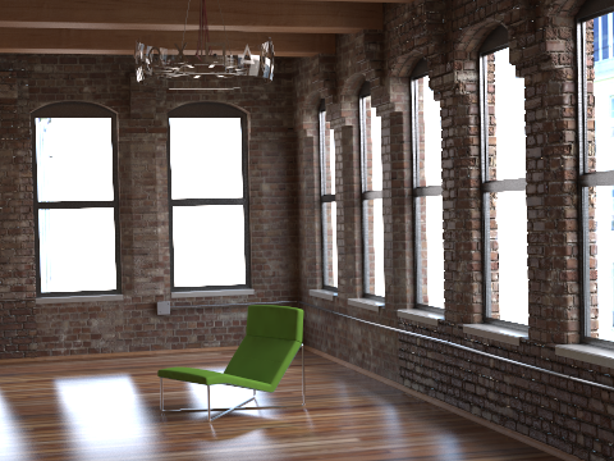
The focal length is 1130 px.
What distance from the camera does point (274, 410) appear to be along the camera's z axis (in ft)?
29.1

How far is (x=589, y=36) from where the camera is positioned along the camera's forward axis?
689cm

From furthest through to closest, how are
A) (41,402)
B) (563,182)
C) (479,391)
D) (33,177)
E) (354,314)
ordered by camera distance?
(33,177)
(354,314)
(41,402)
(479,391)
(563,182)

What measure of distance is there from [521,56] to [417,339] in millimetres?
2939

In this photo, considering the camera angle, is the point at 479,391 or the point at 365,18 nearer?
the point at 479,391

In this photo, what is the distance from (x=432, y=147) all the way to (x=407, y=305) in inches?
55.3

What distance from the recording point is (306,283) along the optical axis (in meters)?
12.8

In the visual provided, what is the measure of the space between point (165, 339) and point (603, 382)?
23.5 ft

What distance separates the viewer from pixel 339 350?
457 inches

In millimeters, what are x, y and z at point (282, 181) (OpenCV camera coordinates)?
(-287, -568, 13126)

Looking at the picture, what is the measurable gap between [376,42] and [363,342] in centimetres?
285

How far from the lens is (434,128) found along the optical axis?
9396 millimetres

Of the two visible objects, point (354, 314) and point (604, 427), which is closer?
point (604, 427)

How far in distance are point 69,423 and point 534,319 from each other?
3.61 metres

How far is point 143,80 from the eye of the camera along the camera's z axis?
6722 millimetres

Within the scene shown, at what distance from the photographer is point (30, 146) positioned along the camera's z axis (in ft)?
40.9

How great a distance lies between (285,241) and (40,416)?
484 centimetres

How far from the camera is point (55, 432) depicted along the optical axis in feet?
26.9

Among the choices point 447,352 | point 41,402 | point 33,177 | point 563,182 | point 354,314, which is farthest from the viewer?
point 33,177

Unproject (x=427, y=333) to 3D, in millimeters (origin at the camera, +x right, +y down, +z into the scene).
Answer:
(975, 831, 9113)

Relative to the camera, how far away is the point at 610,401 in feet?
20.8

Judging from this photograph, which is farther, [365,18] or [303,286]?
[303,286]

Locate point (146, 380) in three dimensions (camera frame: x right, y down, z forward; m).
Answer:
(-1.51, 1.42, 10.68)
